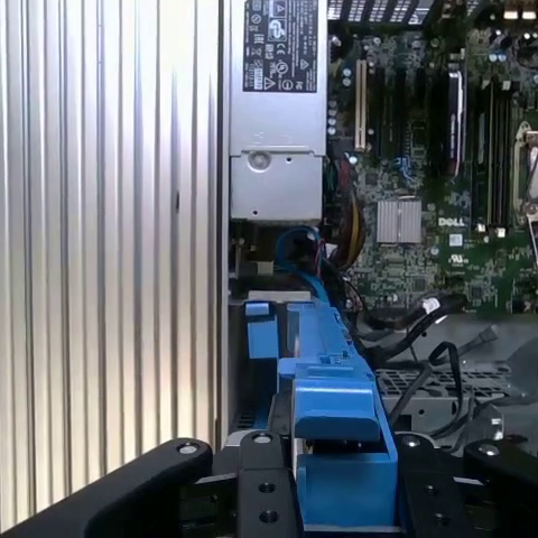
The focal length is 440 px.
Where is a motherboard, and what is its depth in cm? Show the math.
Pixel: (483, 142)
Edge pixels: (480, 312), (488, 23)
Apparent size = sqrt((488 - 480)**2 + (312 - 23)**2) = 289 px
Actual size ~ 28.3 cm
Depth = focal length * actual size / apparent size = 440 * 28.3 / 289 = 43.1 cm
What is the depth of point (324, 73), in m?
0.298
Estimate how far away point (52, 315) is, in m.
0.474
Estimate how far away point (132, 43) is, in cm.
45.8
